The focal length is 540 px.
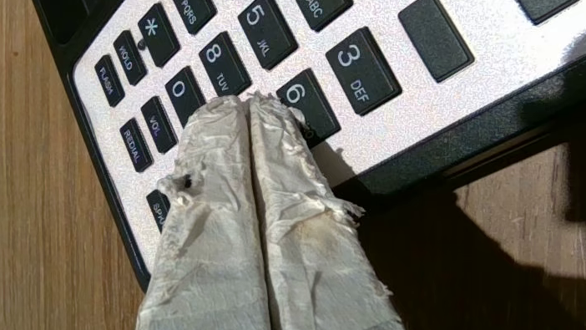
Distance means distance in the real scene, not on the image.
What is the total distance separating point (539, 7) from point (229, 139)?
56 mm

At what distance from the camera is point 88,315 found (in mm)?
220

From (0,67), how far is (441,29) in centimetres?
22.0

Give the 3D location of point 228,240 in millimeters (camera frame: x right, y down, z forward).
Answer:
(-10, 12, 84)

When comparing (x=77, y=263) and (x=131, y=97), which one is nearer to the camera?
(x=131, y=97)

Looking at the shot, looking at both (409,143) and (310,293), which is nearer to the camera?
(310,293)

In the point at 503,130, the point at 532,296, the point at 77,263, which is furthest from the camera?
the point at 77,263

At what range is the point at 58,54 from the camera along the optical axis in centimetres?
16.8

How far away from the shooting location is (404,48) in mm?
106

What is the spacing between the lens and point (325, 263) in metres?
0.084

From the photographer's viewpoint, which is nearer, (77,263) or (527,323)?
(527,323)

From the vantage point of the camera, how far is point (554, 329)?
0.462 ft

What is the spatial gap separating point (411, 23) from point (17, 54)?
0.200 meters

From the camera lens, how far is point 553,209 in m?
0.138

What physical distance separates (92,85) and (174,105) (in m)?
0.040

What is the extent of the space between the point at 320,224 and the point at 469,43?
0.138 ft

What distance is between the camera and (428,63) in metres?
0.104

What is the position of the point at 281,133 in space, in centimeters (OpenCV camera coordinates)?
(-0.3, -0.6, 10.7)

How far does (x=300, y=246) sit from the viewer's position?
86mm

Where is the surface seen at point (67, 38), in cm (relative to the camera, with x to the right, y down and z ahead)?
(-7.6, -4.2, 17.0)

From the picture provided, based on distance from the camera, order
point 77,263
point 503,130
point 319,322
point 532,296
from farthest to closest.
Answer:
1. point 77,263
2. point 532,296
3. point 503,130
4. point 319,322

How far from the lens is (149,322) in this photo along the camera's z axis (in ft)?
0.239

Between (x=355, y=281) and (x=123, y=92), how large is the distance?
0.099 metres
